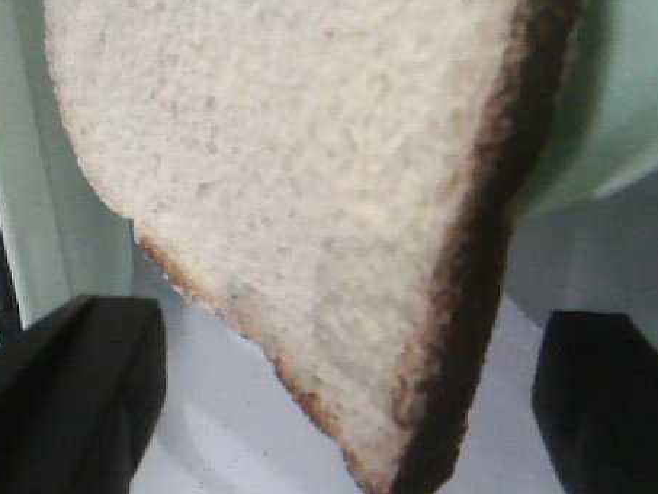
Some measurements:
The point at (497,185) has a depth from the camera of 10cm.
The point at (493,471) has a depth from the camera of 17cm.
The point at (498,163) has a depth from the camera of 10cm.
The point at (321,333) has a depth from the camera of 13cm.
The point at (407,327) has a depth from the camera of 11cm.
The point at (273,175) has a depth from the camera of 13cm.
